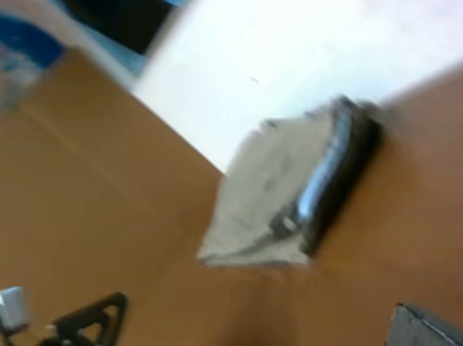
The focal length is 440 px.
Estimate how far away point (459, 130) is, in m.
0.476
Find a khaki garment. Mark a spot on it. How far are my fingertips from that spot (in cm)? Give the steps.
Where the fingertips would meet: pixel (166, 342), depth ≈ 9.5 cm
Khaki garment: pixel (282, 204), depth ≈ 58.4 cm
Forward = object depth − fingertip depth = 58.4 − 9.5 = 48.9 cm
Right of the fingertips ≈ 15.2 cm
Down from the fingertips ≈ -0.4 cm
Total distance = √(forward² + right² + down²) = √(48.9² + 15.2² + (-0.4)²) = 51.2 cm
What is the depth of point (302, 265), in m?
0.556
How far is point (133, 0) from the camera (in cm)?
87.9
